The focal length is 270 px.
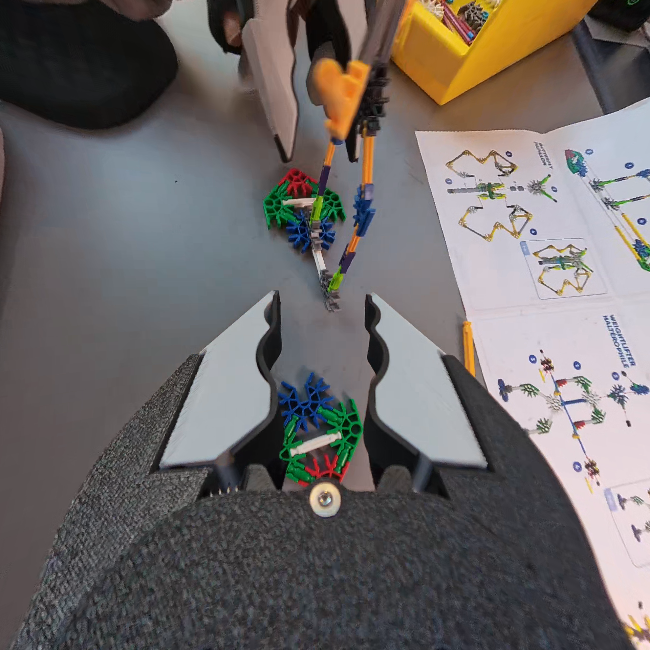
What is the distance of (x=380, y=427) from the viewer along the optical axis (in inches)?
2.76

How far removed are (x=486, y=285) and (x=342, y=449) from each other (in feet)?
0.571

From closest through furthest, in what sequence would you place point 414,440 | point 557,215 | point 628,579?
point 414,440
point 628,579
point 557,215

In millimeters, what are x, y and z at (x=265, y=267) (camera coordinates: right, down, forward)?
(-45, -43, 205)

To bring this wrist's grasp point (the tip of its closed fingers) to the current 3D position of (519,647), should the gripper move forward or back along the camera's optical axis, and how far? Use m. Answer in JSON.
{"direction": "back", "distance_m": 0.116}

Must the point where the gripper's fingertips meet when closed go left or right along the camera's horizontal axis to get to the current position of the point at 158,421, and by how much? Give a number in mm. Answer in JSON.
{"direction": "left", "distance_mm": 43}

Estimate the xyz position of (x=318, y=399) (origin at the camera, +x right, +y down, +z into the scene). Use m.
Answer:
(-0.005, 0.049, 0.177)

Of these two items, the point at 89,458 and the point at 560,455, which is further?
the point at 560,455

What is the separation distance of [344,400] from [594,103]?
1.451 ft

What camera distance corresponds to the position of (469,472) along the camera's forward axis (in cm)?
6.0

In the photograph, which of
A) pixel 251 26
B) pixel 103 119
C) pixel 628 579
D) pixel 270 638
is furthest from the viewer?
pixel 103 119

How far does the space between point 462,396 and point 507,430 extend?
13 mm

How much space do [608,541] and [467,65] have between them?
0.376 meters

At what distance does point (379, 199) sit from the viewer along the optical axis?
23.6 cm

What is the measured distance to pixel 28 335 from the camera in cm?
17.0

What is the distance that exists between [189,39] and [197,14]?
0.037m

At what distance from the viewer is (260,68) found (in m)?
0.153

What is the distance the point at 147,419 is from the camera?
71mm

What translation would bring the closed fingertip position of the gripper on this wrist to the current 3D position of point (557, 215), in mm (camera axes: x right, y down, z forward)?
(217, -88, 102)

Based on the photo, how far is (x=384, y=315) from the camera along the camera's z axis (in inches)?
4.55

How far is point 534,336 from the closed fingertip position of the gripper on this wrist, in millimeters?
181

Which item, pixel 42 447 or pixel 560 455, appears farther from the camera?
pixel 560 455

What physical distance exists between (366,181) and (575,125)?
32.0 cm

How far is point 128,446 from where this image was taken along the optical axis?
65 millimetres

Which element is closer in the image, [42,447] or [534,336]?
[42,447]

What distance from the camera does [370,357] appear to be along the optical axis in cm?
11.3

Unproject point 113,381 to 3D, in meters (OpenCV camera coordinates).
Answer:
(-0.132, 0.035, 0.170)
